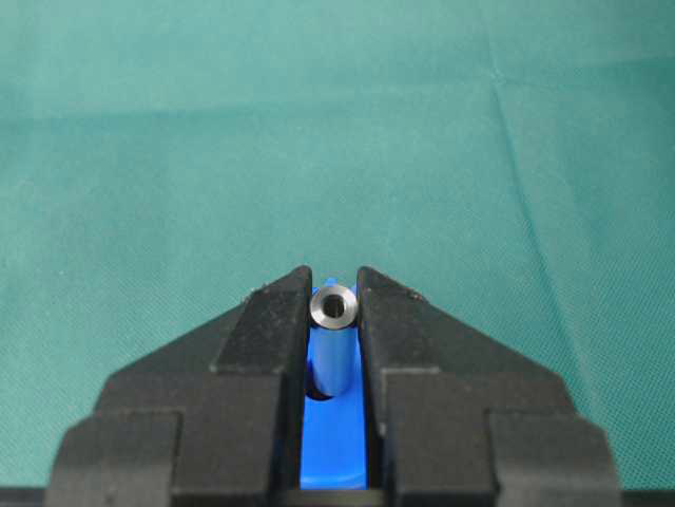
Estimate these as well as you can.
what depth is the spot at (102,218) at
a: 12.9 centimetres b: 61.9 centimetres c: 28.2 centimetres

c

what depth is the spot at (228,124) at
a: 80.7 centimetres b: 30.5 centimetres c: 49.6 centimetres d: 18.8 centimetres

b

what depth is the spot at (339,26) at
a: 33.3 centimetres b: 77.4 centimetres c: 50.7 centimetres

a

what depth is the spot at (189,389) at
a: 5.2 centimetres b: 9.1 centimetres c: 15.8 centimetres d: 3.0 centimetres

b

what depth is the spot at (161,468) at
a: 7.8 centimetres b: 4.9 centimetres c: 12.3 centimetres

a

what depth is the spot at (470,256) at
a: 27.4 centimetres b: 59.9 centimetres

a

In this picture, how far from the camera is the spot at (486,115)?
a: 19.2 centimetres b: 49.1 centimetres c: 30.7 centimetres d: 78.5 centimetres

c

